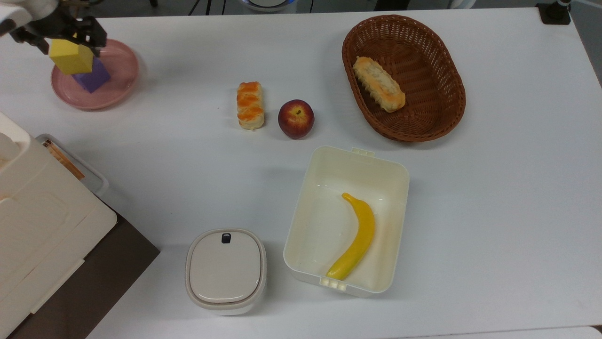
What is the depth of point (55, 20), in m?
0.65
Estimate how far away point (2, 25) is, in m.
0.59
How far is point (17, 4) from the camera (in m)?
0.58
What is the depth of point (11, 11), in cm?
57.8
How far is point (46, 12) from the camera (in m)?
0.62
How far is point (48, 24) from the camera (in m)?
0.64
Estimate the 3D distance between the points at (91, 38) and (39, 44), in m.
0.09
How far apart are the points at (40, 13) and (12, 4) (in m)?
0.04
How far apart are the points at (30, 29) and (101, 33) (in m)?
0.12
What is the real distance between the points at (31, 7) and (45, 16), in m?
0.04
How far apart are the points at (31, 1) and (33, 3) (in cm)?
0.7
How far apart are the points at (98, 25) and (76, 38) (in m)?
0.04
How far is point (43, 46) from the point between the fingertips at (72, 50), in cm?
4.8
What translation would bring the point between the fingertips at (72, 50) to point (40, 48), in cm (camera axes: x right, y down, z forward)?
-4.3, 0.5, -3.0
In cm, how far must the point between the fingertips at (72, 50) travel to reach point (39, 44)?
5.4
